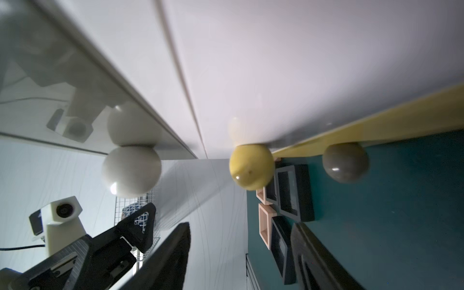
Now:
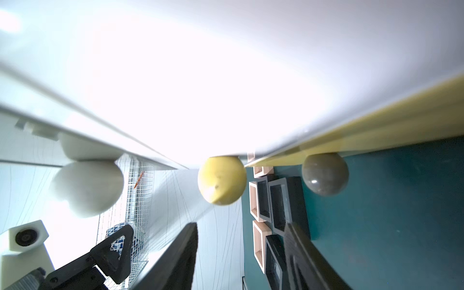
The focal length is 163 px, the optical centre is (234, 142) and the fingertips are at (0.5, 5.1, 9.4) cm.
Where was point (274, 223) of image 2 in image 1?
[281, 205]
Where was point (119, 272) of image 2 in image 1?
[144, 243]
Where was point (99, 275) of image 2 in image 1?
[126, 245]
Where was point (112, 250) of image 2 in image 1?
[136, 224]
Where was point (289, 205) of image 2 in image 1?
[296, 189]
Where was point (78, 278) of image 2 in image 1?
[108, 246]
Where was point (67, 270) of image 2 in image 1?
[101, 239]
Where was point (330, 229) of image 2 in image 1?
[333, 212]
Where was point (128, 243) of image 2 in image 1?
[151, 219]
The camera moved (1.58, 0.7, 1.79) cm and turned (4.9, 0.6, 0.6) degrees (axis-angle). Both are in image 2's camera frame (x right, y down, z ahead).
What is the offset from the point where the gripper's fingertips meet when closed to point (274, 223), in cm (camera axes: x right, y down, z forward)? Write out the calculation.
In image 1: (281, 205)
Lens distortion: small
Without the rotation = (281, 205) rotated by (-4.9, -0.6, -0.6) degrees = (282, 221)
Parallax in x = 282 - 274 = 8 px, too small to triangulate
Depth by eye ≈ 24.2 cm
Right of the camera ≈ 5.9 cm
Down from the camera ≈ 11.3 cm
Offset = (right, down, depth) - fingertips = (5.9, 11.3, 24.2) - (0.5, 5.1, 9.4) = (5.4, 6.2, 14.8) cm
Would closing now pinch that exact spot? no
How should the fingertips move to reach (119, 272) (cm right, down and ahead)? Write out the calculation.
In image 1: (144, 243)
Lens distortion: small
Without the rotation = (144, 243) rotated by (-4.9, -0.6, -0.6) degrees = (137, 265)
Parallax in x = 137 - 119 = 18 px
Pixels from centre = 137 - 234 = -97 px
Depth = (focal length · move right - pixels from centre · move ahead) / parallax = (163 · 1.58 - (-97) · 1.79) / 18 = (257.54 - (-173.63)) / 18 = 431.17 / 18 = 24.0 cm
Right of the camera ≈ -17.1 cm
Down from the camera ≈ 17.9 cm
Offset = (right, down, depth) - fingertips = (-17.1, 17.9, 24.0) - (0.5, 5.1, 9.4) = (-17.6, 12.8, 14.6) cm
Would closing now pinch that exact spot? no
